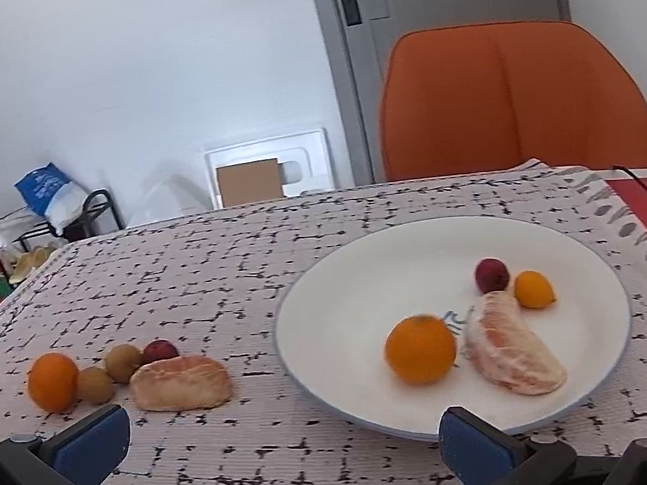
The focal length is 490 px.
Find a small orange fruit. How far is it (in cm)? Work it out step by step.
Position in the image: (421, 346)
Endpoints: (400, 322), (441, 377)
Size in pixels = √((441 − 400)² + (377 − 322)²) = 69 px
True size ≈ 3.6 cm
Depth = focal length × true size / size in pixels = 490 × 3.6 / 69 = 25.6 cm
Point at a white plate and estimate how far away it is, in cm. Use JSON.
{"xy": [338, 313], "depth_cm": 31.2}
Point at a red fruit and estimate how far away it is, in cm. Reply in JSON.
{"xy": [493, 276], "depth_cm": 29.6}
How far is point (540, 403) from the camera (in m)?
0.215
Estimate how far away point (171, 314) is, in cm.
39.0
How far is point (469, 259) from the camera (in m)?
0.326
